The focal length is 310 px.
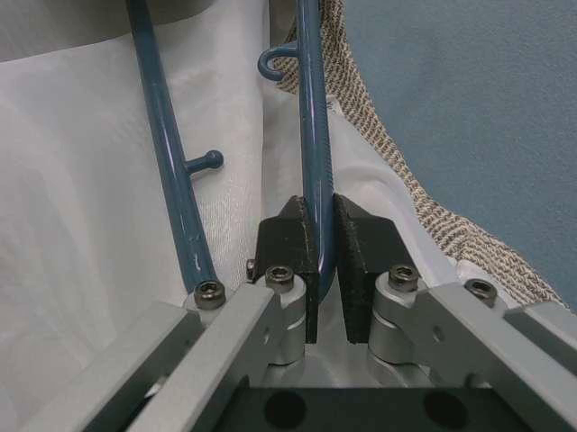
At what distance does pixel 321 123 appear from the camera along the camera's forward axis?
178 millimetres

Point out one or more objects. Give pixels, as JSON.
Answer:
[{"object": "hanger", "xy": [311, 145]}]
